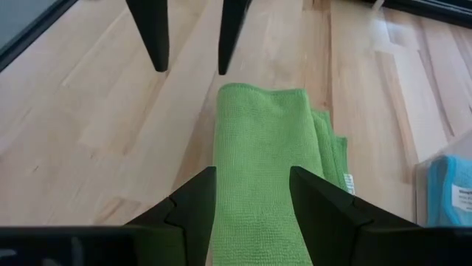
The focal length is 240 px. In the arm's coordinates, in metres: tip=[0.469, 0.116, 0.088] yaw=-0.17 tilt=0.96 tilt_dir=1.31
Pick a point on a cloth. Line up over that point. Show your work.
Cloth: pixel (450, 172)
Going straight down, the gripper lands at: (234, 218)
Offset right in the image ≈ 0.197 m
Offset up in the image ≈ 0.047 m
Image right, in the arm's axes = (cos(yaw), sin(yaw)) = (cos(-0.17), sin(-0.17)) = (0.986, -0.169)
Image up, in the arm's axes = (-sin(yaw), cos(yaw)) = (0.169, 0.986)
Move = offset right * image right + offset up * image up = 0.197 * (0.986, -0.169) + 0.047 * (0.169, 0.986) = (0.202, 0.013) m
Goal = tip + move = (0.469, 0.116) + (0.202, 0.013) = (0.671, 0.129) m
Length of the move = sqrt(0.202^2 + 0.013^2) = 0.202 m
Lined up before the move (within 0.02 m)? 0.202 >= 0.02, so no
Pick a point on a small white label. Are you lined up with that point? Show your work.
Small white label: pixel (461, 192)
Going straight down, the gripper lands at: (234, 218)
Offset right in the image ≈ 0.196 m
Offset up in the image ≈ 0.028 m
Image right, in the arm's axes = (cos(yaw), sin(yaw)) = (cos(-0.17), sin(-0.17)) = (0.986, -0.169)
Image up, in the arm's axes = (-sin(yaw), cos(yaw)) = (0.169, 0.986)
Move = offset right * image right + offset up * image up = 0.196 * (0.986, -0.169) + 0.028 * (0.169, 0.986) = (0.198, -0.006) m
Goal = tip + move = (0.469, 0.116) + (0.198, -0.006) = (0.667, 0.110) m
Length of the move = sqrt(0.198^2 + (-0.006)^2) = 0.198 m
Lined up (within 0.02 m)? 0.198 >= 0.02, so no
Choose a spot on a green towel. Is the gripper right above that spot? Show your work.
Green towel: pixel (274, 135)
Going straight down, the gripper lands at: (234, 218)
Offset right in the image ≈ 0.035 m
Offset up in the image ≈ 0.072 m
Image right, in the arm's axes = (cos(yaw), sin(yaw)) = (cos(-0.17), sin(-0.17)) = (0.986, -0.169)
Image up, in the arm's axes = (-sin(yaw), cos(yaw)) = (0.169, 0.986)
Move = offset right * image right + offset up * image up = 0.035 * (0.986, -0.169) + 0.072 * (0.169, 0.986) = (0.047, 0.065) m
Goal = tip + move = (0.469, 0.116) + (0.047, 0.065) = (0.516, 0.181) m
Length of the move = sqrt(0.047^2 + 0.065^2) = 0.080 m
Lined up (within 0.02 m)? 0.080 >= 0.02, so no
